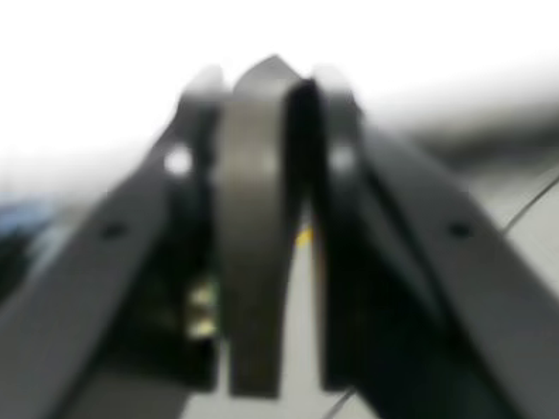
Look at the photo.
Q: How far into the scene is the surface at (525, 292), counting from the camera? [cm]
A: 7.4
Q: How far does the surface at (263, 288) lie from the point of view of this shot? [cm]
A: 9.8
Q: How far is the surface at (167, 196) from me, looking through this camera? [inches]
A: 3.6
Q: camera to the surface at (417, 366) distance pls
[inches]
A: 3.2
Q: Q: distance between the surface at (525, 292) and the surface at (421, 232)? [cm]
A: 1.3
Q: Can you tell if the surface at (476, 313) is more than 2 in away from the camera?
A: Yes.
